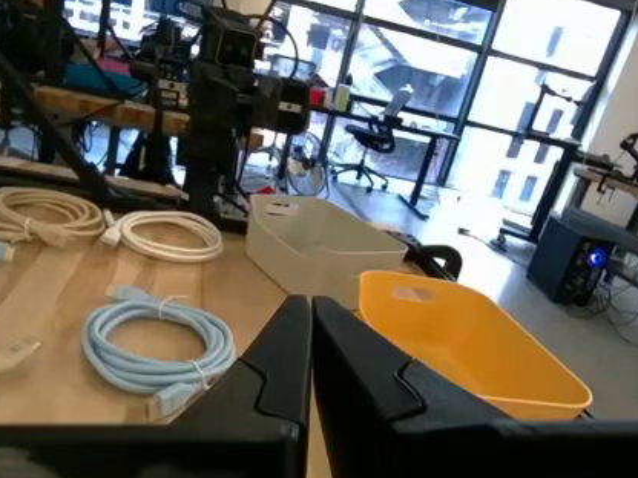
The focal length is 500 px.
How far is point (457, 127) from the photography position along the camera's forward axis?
185.57 inches

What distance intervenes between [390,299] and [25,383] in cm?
34.9

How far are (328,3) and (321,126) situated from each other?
1056 millimetres

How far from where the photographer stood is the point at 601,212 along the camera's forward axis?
12.383 feet

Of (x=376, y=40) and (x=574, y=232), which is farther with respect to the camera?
(x=376, y=40)

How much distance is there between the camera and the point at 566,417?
1.217ft

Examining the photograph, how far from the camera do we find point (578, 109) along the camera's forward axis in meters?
4.609

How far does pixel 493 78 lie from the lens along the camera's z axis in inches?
181.38

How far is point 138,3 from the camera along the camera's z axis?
3754 mm

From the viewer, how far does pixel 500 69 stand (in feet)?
15.040

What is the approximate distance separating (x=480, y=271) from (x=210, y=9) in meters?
3.303

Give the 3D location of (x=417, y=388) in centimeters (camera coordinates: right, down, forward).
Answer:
(1.3, 2.0, 6.8)

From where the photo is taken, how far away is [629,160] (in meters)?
3.865

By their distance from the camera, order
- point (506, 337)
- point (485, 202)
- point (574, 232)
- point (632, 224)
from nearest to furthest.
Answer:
point (506, 337)
point (574, 232)
point (632, 224)
point (485, 202)

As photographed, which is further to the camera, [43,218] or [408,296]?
[43,218]

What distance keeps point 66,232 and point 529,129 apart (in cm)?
457.1

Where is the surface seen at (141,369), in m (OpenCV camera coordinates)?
(-0.138, 0.102, 0.376)

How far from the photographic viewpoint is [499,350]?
496 millimetres

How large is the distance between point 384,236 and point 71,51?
67.03 inches

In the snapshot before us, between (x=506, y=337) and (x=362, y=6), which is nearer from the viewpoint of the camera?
(x=506, y=337)

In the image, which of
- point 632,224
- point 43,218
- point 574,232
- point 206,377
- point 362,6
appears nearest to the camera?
point 206,377

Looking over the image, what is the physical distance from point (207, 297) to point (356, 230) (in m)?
0.243

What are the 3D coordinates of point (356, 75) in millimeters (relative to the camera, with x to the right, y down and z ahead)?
(331, -1481, 4556)
